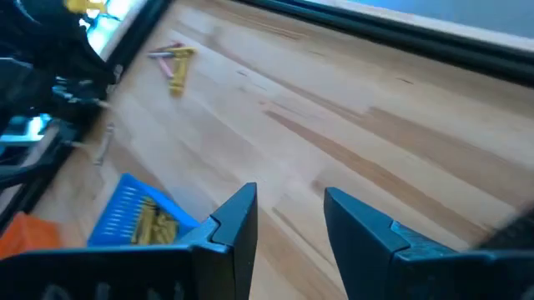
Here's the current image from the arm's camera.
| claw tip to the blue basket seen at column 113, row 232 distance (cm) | 38.3 |
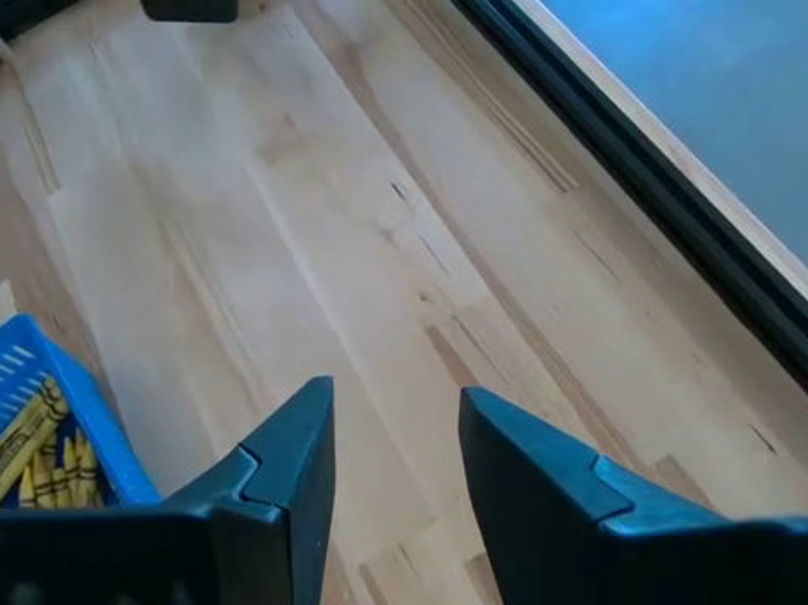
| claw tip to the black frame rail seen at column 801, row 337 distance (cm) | 25.3 |
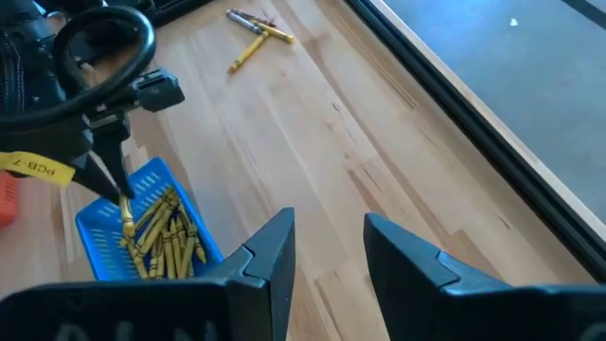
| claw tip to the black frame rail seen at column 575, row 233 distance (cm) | 30.0 |
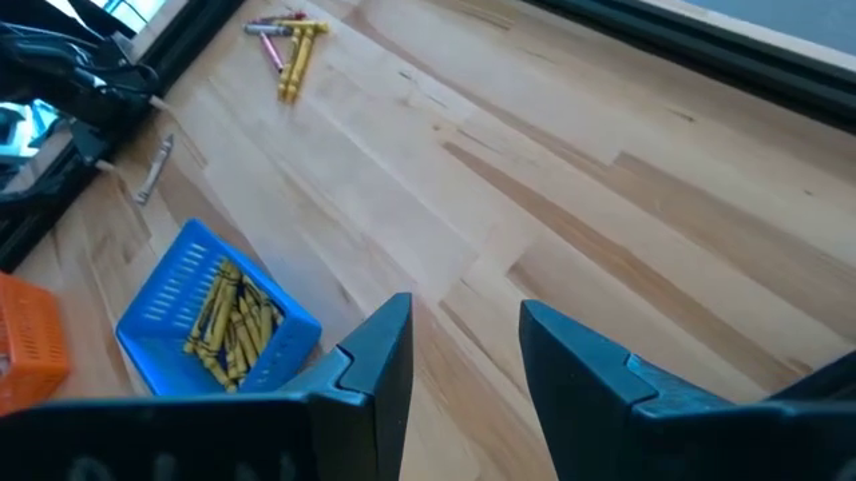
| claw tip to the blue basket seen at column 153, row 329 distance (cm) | 36.4 |
